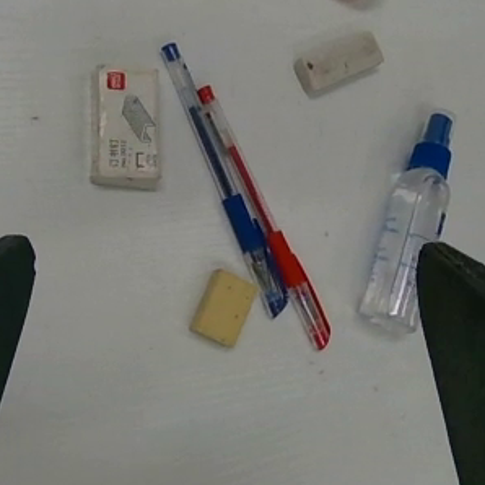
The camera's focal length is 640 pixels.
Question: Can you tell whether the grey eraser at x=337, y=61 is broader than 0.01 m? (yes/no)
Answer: Yes

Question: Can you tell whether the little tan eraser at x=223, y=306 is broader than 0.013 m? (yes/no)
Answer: Yes

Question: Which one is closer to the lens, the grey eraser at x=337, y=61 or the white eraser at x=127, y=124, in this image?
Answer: It looks like the white eraser is nearer.

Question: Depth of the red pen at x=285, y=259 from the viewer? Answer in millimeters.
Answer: Close to 329 mm.

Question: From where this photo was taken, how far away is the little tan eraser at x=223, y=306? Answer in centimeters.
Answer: Maybe 30.8 cm.

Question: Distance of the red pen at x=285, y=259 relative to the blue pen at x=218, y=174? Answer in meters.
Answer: The distance is about 0.056 m.

